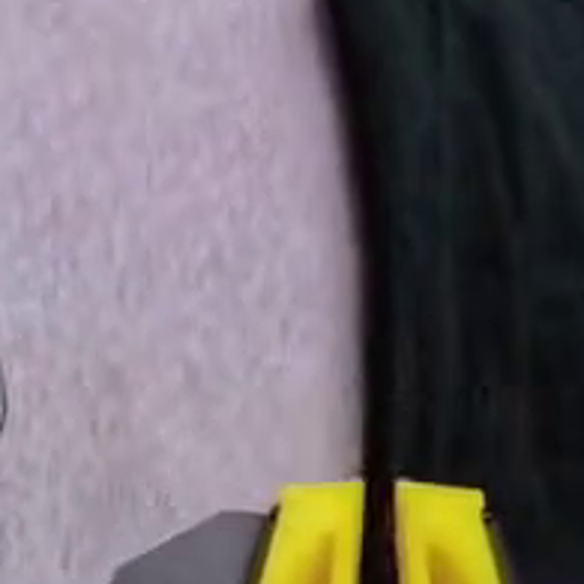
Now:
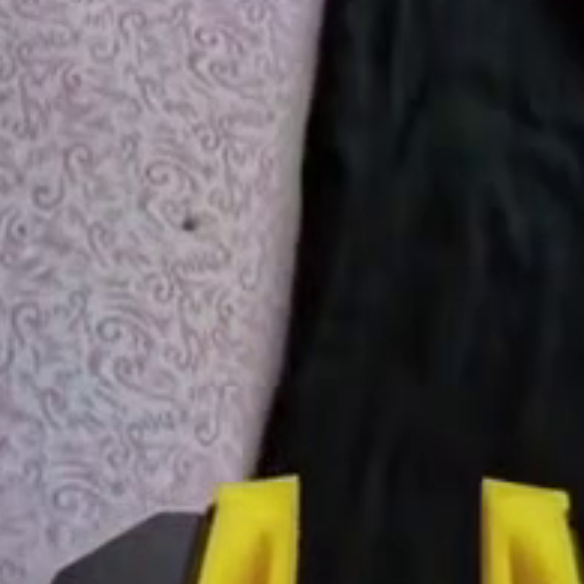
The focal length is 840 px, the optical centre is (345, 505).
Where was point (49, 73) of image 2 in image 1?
[147, 492]
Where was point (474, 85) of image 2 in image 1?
[507, 390]
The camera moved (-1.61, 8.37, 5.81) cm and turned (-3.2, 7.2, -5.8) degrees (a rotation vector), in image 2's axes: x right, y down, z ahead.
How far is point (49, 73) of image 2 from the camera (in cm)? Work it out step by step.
In image 1: (147, 492)
Lens distortion: too large to triangulate
Depth: about 19.1 cm
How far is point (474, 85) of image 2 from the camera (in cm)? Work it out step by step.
In image 1: (507, 390)
Lens distortion: too large to triangulate
Depth: about 26.1 cm
